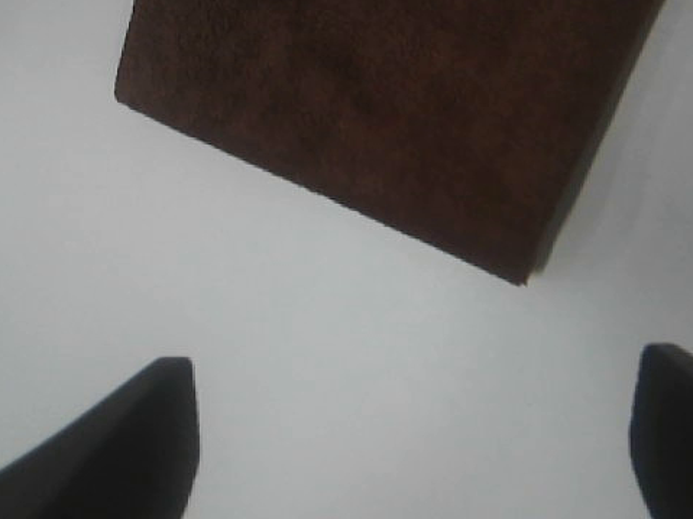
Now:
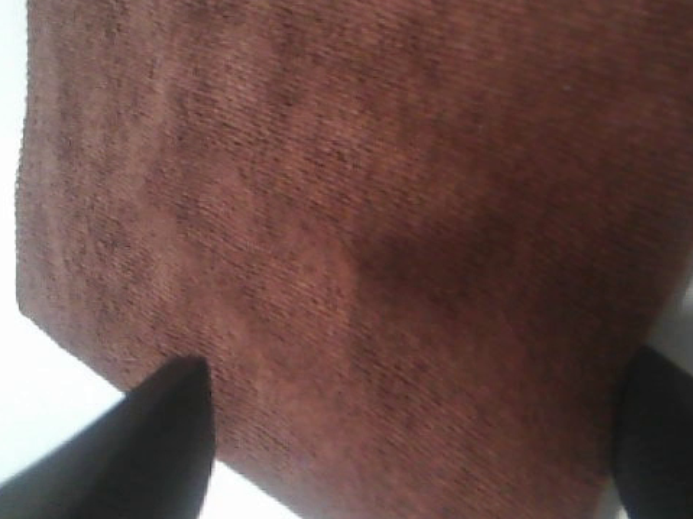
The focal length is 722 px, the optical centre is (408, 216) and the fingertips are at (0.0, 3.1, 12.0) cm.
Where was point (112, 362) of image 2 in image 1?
[213, 118]
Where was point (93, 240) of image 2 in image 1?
[210, 26]
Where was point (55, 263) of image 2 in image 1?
[166, 47]
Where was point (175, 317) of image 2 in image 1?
[279, 78]
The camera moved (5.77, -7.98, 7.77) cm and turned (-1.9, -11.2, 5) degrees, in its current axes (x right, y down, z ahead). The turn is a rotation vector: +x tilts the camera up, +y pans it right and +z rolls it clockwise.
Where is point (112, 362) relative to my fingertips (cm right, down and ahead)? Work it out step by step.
Same point in image 1: (213, 118)
Lens distortion: small
Without the rotation = (213, 118) rotated by (1.9, 11.2, -5) degrees = (349, 108)
Parallax in y = 108 - 362 = -254 px
Pixels from centre = 108 - 216 = -108 px
Depth = (focal length * move down - pixels from centre * move ahead) / parallax = (722 * (-7.98) - (-108) * 7.77) / (-254) = (-5761.56 - (-839.16)) / (-254) = -4922.4 / (-254) = 19.4 cm
Right of the camera = (x - centre x) * depth / focal length = (112 - 408) * 19.4 / 722 = -8.0 cm
Down from the camera = (y - centre y) * depth / focal length = (362 - 216) * 19.4 / 722 = 3.9 cm
From the fingertips = (right, down, depth) - fingertips = (-8.0, 3.9, 19.4) - (0.0, 3.1, 12.0) = (-8.0, 0.8, 7.4) cm
Between the fingers? no
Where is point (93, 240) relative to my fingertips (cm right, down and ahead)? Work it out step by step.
Same point in image 1: (210, 26)
Lens distortion: small
Without the rotation = (210, 26) rotated by (1.9, 11.2, -5) degrees = (338, 19)
Parallax in x = 338 - 93 = 245 px
Pixels from centre = 338 - 408 = -70 px
Depth = (focal length * move right - pixels from centre * move ahead) / parallax = (722 * 5.77 - (-70) * 7.77) / 245 = (4165.94 - (-543.9)) / 245 = 4709.84 / 245 = 19.2 cm
Right of the camera = (x - centre x) * depth / focal length = (93 - 408) * 19.2 / 722 = -8.4 cm
Down from the camera = (y - centre y) * depth / focal length = (240 - 216) * 19.2 / 722 = 0.6 cm
From the fingertips = (right, down, depth) - fingertips = (-8.4, 0.6, 19.2) - (0.0, 3.1, 12.0) = (-8.4, -2.5, 7.2) cm
Between the fingers? no
